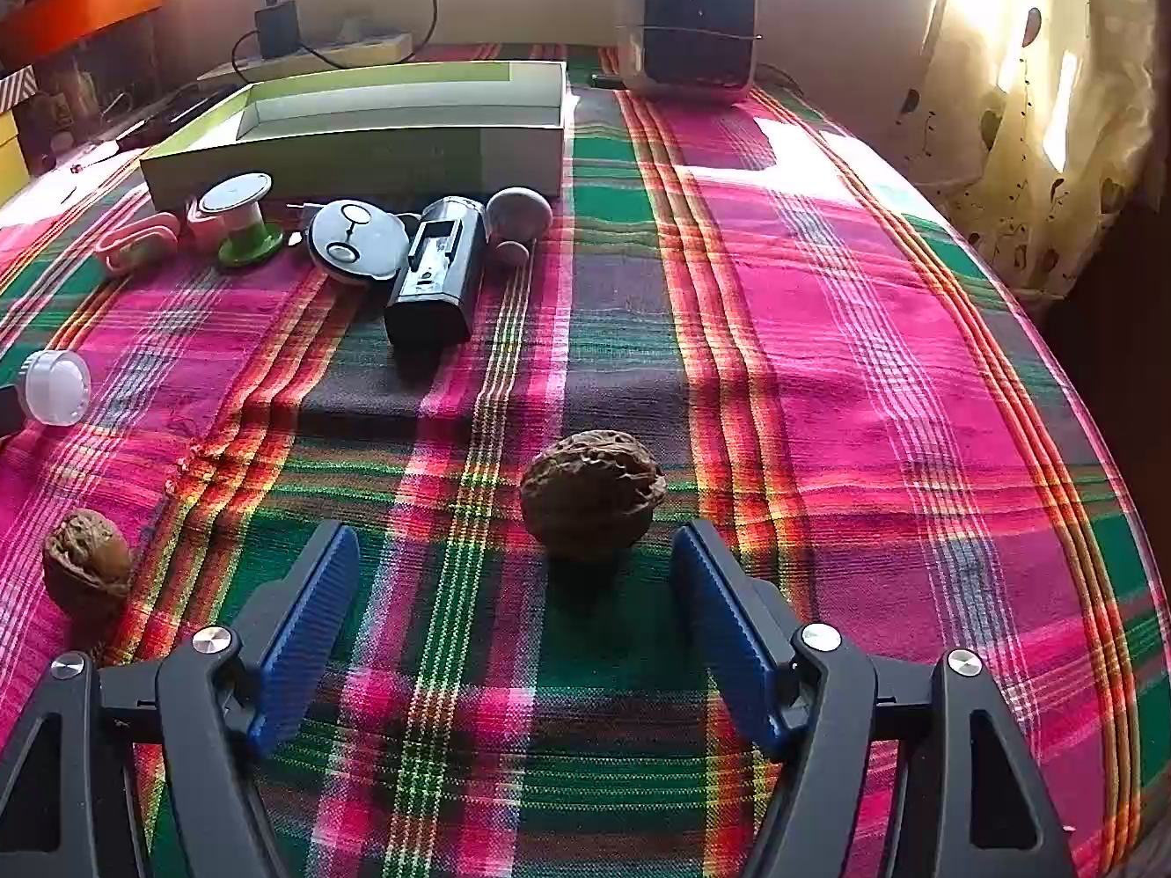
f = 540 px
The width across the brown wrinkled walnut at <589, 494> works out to 3.0 cm.
